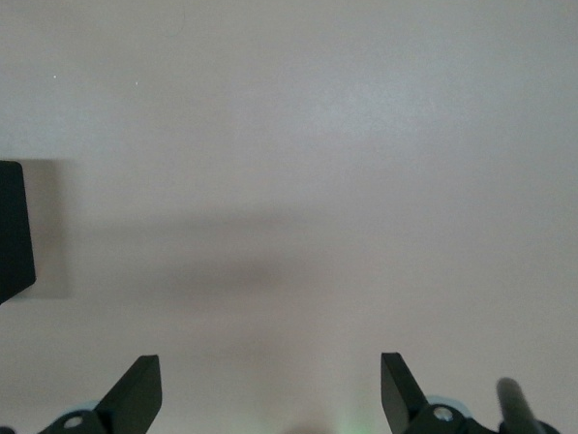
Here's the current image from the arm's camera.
How far is the spot at <464, 174> from me, looking through this camera? Tell me briefly.
Answer:
Roughly 615 mm.
I'd like the distance from the camera to the box at pixel <8, 232>. Tell me briefly.
Answer:
Maybe 608 mm.
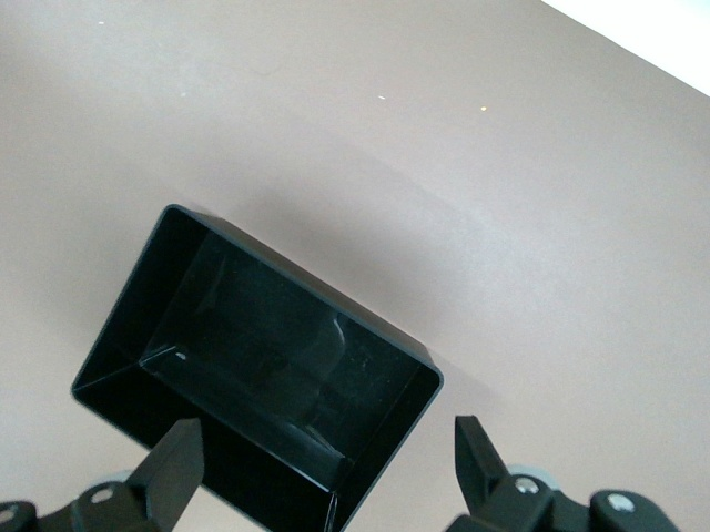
How far is the box at pixel <266, 344> from me, looking through this camera? Tell me briefly.
Answer:
Roughly 532 mm.
I'd like the distance from the camera to the spot at <474, 315>. Tell me briefly.
Answer:
Maybe 493 mm.
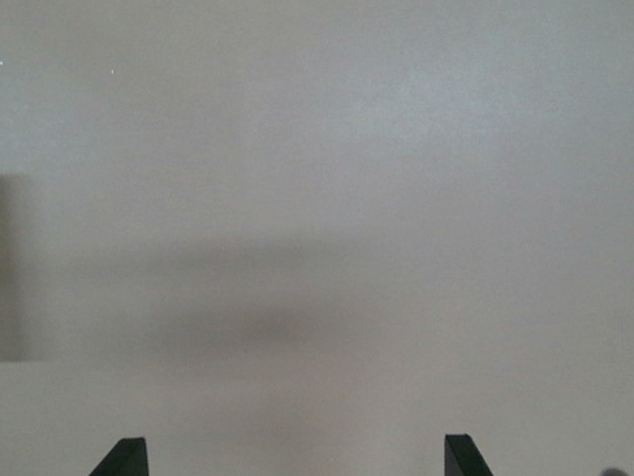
How far is the spot at <270, 420> from me, looking through this camera? Tell me briefly.
Answer:
Roughly 683 mm.
I'd like the distance from the camera to the spot at <305, 358>. Tell me briefly.
Answer:
Maybe 665 mm.
